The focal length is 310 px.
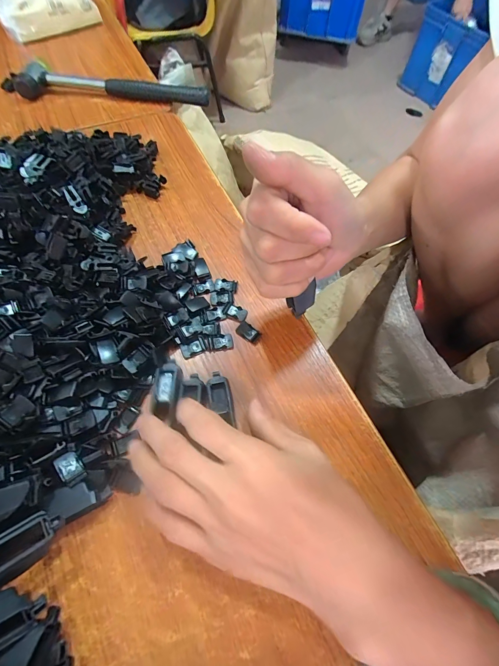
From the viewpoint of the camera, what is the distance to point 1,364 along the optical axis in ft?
0.70

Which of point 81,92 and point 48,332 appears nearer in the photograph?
point 48,332

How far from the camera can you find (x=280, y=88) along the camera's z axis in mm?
1539

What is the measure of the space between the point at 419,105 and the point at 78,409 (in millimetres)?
2093

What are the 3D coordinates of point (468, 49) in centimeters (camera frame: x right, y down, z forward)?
(99.9, -129.3, 142.0)

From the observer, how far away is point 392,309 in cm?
33.7

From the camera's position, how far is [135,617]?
17.6cm

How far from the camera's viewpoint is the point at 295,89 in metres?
1.58

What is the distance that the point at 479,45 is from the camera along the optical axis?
141.3cm

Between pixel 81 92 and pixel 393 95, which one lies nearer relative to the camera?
pixel 81 92

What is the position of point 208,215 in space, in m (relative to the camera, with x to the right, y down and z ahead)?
(-0.042, -0.121, 0.319)

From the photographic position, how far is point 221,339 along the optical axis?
0.25 m

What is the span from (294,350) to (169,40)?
1510 mm

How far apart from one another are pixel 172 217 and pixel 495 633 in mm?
357

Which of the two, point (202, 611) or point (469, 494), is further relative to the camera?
point (469, 494)

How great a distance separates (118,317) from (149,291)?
0.108 ft

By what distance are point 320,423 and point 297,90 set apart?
188.9cm

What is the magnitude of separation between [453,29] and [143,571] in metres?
2.18

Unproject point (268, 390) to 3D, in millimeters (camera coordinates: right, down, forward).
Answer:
(15, 44, 238)

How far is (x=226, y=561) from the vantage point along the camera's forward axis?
15.4cm

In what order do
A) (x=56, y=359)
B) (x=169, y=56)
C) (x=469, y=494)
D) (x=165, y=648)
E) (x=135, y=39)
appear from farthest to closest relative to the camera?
(x=135, y=39)
(x=169, y=56)
(x=469, y=494)
(x=56, y=359)
(x=165, y=648)

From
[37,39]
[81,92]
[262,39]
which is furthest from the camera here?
[262,39]

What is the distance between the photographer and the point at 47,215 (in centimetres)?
26.4
